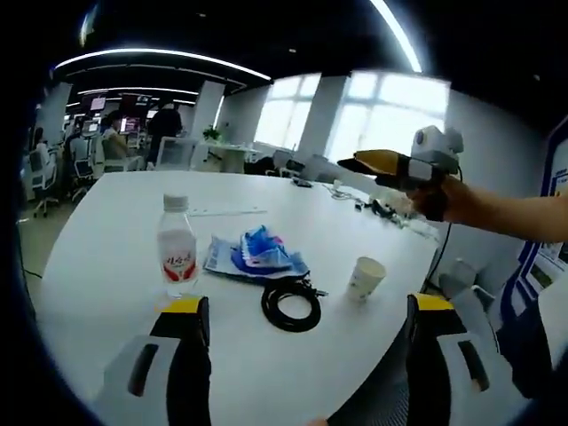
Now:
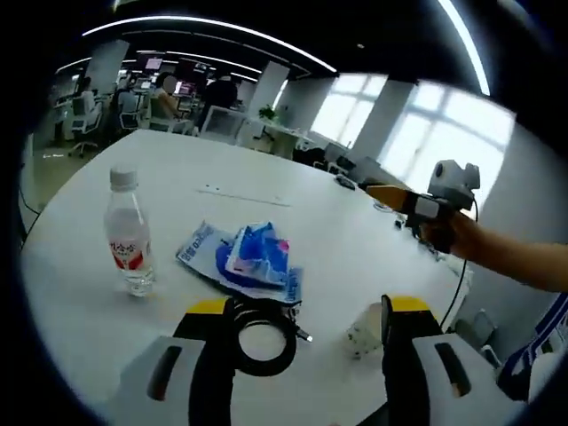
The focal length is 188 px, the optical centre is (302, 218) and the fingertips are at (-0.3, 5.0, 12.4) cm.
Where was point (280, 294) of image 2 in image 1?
[291, 272]
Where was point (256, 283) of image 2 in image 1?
[272, 269]
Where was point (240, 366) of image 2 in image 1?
[287, 326]
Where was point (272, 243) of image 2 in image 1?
[269, 240]
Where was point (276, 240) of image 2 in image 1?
[271, 238]
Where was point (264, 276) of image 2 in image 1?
[277, 262]
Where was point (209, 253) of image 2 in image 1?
[226, 259]
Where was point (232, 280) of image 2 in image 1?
[252, 272]
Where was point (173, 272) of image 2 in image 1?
[205, 280]
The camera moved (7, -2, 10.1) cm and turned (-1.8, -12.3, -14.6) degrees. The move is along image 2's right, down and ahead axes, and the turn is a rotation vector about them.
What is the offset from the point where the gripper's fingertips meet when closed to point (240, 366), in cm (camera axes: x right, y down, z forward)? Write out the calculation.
Same point in image 1: (287, 326)
Lens distortion: too large to triangulate
Depth by eye ~ 16.8 cm
Right of the camera ~ -7.6 cm
Down from the camera ~ 18.0 cm
Offset = (right, down, depth) - fingertips = (-7.6, 18.0, 16.8) - (-0.3, 5.0, 12.4) = (-7.3, 13.0, 4.4) cm
Between the fingers? no
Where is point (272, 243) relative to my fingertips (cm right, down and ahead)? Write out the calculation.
Same point in image 1: (269, 240)
Lens distortion: small
With the camera's turn undone = (269, 240) rotated by (1.8, 12.3, 14.6) degrees = (306, 230)
Parallax in x = 306 - 272 = 34 px
Pixels from centre = 306 - 302 = 4 px
Depth = (focal length * move right - pixels from centre * move ahead) / parallax = (188 * 7 - 4 * 10.1) / 34 = (1316 - 40.4) / 34 = 1275.6 / 34 = 37.5 cm
Right of the camera = (x - centre x) * depth / focal length = (272 - 302) * 37.5 / 188 = -6.0 cm
Down from the camera = (y - centre y) * depth / focal length = (243 - 218) * 37.5 / 188 = 5.0 cm
Offset = (right, down, depth) - fingertips = (-6.0, 5.0, 37.5) - (-0.3, 5.0, 12.4) = (-5.7, 0.0, 25.1) cm
Between the fingers? no
